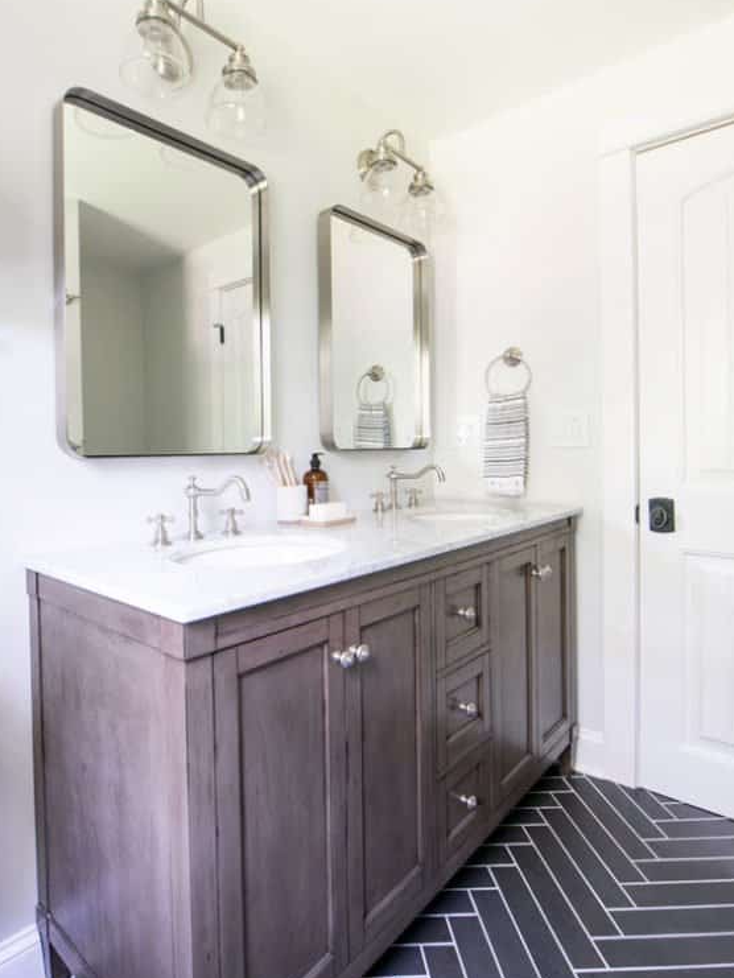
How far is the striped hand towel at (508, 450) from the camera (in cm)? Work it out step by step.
Endpoints: (506, 394), (506, 495)
Actual size ≈ 37.3 cm
Size in pixels = 495 - 394 = 101 px
Focal length ≈ 590 px
Distance from the camera = focal length × actual size / size in pixels = 590 × 37.3 / 101 = 217.9 cm
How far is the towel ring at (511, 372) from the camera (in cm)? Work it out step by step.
Endpoints: (510, 346), (510, 397)
Actual size ≈ 19.0 cm
Size in pixels = 397 - 346 = 51 px
Distance from the camera = focal length × actual size / size in pixels = 590 × 19.0 / 51 = 219.8 cm
